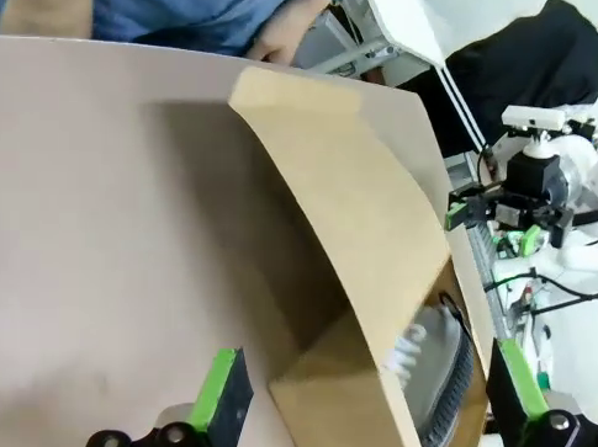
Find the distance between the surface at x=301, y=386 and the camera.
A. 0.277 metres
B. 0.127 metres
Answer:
A
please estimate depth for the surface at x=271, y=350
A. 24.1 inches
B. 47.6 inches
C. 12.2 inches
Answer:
C
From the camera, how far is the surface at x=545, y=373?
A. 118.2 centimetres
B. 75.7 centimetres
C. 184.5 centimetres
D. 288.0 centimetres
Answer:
C
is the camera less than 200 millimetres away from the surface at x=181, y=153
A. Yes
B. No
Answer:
B
